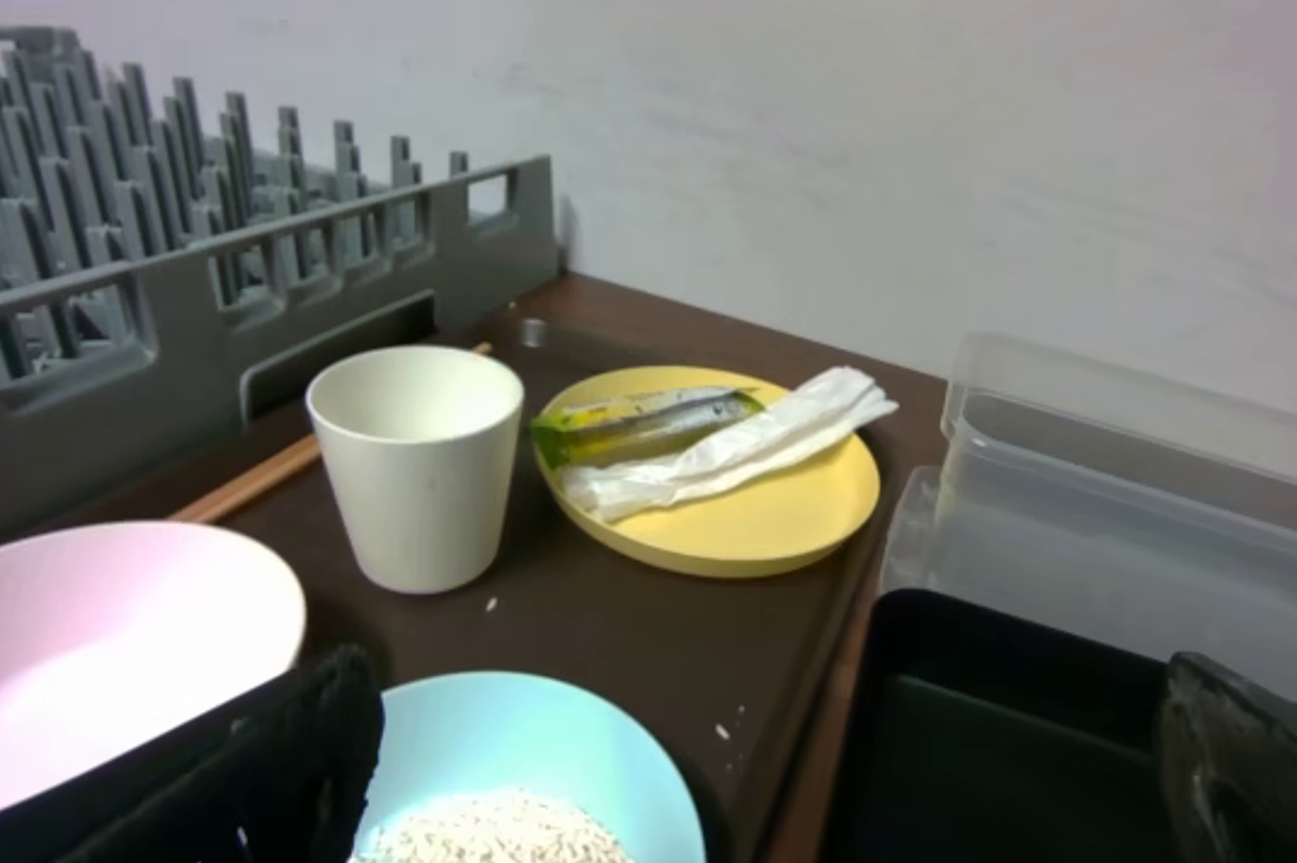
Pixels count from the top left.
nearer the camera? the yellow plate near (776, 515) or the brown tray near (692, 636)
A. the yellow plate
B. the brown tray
B
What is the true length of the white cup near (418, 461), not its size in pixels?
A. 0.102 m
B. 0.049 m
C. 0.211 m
A
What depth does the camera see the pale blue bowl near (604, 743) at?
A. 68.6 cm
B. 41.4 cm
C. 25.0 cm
C
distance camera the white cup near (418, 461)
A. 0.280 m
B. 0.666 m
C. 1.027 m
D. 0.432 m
A
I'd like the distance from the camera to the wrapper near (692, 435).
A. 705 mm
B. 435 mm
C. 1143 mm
B
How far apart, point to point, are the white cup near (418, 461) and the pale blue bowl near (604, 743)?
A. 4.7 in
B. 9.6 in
A
